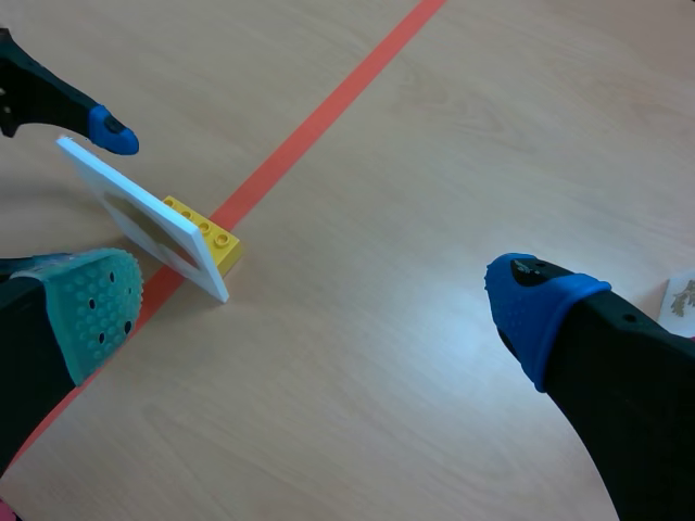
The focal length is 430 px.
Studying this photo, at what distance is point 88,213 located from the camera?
1.019 feet

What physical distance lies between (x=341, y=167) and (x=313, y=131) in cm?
4.2

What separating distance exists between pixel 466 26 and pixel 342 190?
23.2 cm

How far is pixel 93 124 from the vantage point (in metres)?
0.247

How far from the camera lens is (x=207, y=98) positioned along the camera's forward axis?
1.185 feet

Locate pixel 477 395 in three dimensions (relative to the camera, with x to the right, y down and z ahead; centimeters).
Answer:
(8.2, 9.1, 28.1)

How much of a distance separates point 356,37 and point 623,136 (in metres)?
0.262

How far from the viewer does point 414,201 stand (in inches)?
13.19

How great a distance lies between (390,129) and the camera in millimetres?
361

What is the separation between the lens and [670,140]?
1.243ft

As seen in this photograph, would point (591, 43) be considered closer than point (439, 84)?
No

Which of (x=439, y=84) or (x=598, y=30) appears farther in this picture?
(x=598, y=30)

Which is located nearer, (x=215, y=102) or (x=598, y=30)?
(x=215, y=102)

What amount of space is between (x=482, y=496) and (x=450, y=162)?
0.804 ft

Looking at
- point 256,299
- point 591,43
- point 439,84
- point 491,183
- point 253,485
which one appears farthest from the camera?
point 591,43

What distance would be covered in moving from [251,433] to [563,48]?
1.463 ft

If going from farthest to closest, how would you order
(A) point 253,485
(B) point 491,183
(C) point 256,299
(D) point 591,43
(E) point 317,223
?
1. (D) point 591,43
2. (B) point 491,183
3. (E) point 317,223
4. (C) point 256,299
5. (A) point 253,485

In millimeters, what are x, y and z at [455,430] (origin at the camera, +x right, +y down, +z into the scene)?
(65, 111, 272)

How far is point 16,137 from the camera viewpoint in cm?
33.4

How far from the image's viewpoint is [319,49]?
394 millimetres

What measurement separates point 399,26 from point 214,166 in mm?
233

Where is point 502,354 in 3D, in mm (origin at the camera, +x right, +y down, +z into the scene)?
(102, 66, 293)

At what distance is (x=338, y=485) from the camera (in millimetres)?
253
